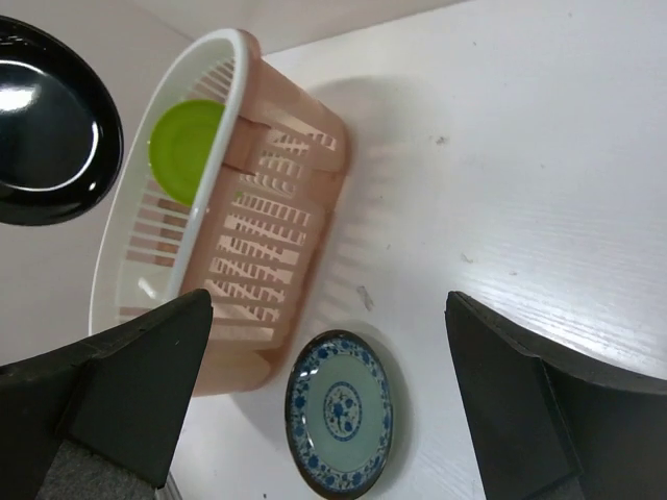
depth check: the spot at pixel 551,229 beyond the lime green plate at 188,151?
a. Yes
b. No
b
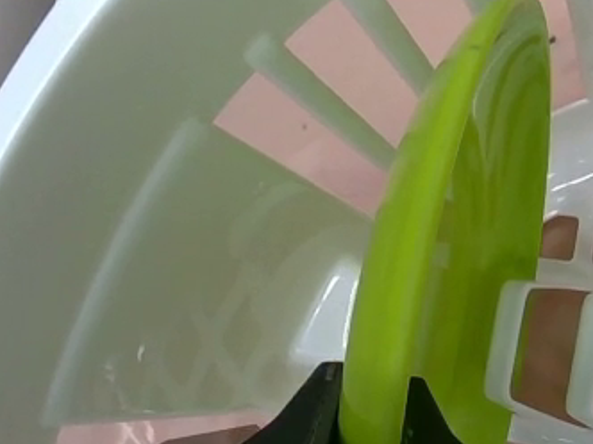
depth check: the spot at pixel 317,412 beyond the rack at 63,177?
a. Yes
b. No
b
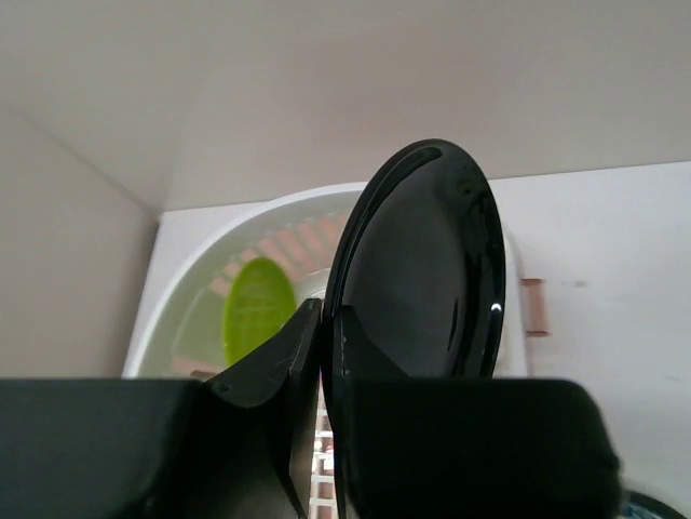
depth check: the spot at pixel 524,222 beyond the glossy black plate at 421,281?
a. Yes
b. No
a
